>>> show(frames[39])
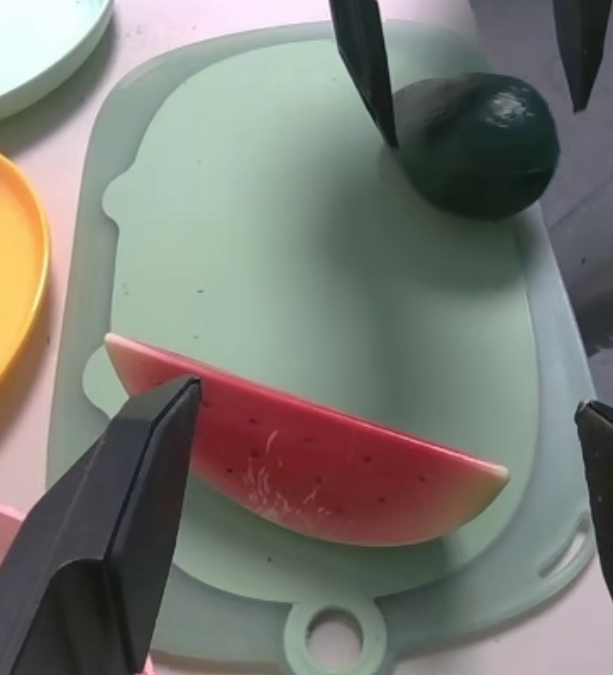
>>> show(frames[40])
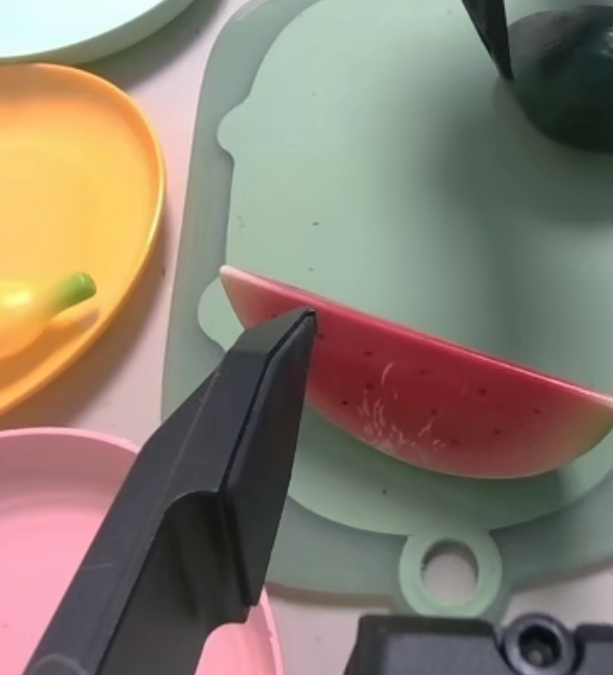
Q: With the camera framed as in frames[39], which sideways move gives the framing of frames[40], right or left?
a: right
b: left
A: b: left
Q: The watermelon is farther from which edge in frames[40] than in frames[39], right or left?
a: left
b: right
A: a: left
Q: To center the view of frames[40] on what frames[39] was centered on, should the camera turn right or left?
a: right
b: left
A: a: right
